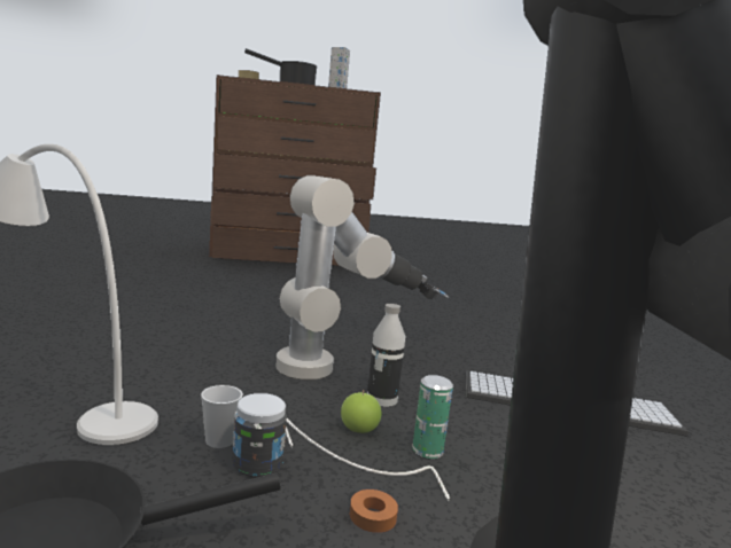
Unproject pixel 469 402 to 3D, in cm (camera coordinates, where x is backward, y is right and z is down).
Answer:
(-112.8, 22.2, 27.6)

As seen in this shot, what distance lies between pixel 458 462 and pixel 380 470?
0.470ft

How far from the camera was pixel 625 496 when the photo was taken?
854 millimetres

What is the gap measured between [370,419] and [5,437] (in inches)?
23.65

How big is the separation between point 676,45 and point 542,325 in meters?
0.186

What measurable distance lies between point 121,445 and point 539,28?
81.8cm

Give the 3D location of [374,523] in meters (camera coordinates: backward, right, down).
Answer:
(-0.693, 0.011, 0.332)

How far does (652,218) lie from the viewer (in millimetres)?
348

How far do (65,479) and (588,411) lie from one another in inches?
26.39

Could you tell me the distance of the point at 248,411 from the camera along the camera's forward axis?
76.3 cm

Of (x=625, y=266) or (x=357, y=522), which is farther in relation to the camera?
(x=357, y=522)

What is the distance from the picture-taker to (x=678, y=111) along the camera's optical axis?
0.306m

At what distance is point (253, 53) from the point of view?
2220mm

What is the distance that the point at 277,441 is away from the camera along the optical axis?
777 mm

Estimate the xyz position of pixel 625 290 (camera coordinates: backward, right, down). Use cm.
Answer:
(-35.1, 17.0, 1.1)

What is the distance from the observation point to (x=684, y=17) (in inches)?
11.84

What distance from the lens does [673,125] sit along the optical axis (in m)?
0.309

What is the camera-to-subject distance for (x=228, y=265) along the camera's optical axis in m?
2.216

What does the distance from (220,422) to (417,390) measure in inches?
18.99
